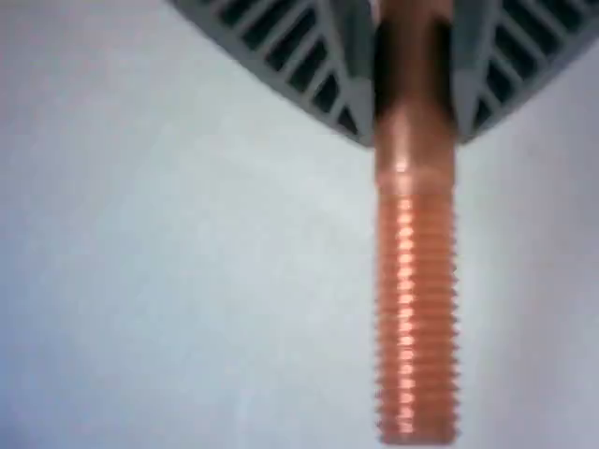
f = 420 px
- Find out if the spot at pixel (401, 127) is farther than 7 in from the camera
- no
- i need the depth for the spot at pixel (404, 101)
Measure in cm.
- Relative to the camera, the spot at pixel (404, 101) sits at a depth of 8.5 cm.
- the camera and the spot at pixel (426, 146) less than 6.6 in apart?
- yes
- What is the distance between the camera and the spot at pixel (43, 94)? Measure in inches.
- In this image, the depth of the spot at pixel (43, 94) is roughly 4.6 in.
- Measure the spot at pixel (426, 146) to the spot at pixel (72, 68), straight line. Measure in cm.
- The distance from the spot at pixel (426, 146) to the spot at pixel (72, 68) is 9.4 cm.
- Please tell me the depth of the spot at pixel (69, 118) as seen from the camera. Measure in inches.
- The camera is separated from the spot at pixel (69, 118) by 4.8 in.
